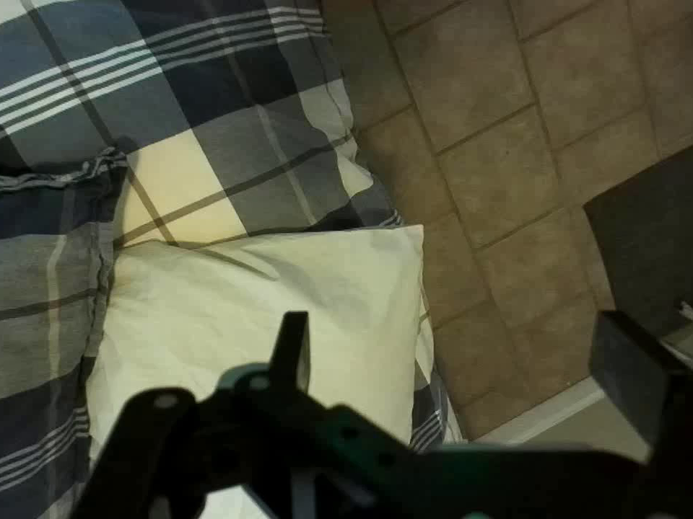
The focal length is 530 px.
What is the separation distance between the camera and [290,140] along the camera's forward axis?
0.631 m

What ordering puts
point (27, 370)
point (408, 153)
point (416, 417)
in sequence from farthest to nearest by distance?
point (408, 153) > point (416, 417) > point (27, 370)

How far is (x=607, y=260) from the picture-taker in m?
1.628

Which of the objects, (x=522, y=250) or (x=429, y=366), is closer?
(x=429, y=366)

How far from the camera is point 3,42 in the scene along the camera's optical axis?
0.497 meters

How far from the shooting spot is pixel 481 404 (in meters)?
1.716

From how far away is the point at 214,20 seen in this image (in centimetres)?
55.5

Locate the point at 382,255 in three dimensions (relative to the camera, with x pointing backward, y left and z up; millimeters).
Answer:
(-656, -45, 5)

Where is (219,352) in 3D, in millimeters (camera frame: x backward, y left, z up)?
(-566, 136, -100)

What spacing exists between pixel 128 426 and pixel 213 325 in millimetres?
474

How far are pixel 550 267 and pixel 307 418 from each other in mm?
1615

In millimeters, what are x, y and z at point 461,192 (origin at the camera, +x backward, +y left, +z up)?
(-1449, -316, 183)

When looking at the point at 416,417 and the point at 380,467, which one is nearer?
the point at 380,467

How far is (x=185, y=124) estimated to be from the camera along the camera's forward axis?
0.566 meters

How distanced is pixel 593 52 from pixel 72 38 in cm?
130.9

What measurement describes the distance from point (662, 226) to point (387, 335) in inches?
53.75

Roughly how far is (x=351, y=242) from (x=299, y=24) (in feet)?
0.860

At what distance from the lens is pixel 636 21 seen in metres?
1.381

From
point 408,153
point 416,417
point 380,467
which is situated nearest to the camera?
point 380,467

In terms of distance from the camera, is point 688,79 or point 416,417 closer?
point 416,417

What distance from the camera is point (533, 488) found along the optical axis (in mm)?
87

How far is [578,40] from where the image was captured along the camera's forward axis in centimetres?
137.0

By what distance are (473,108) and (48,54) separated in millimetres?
1085
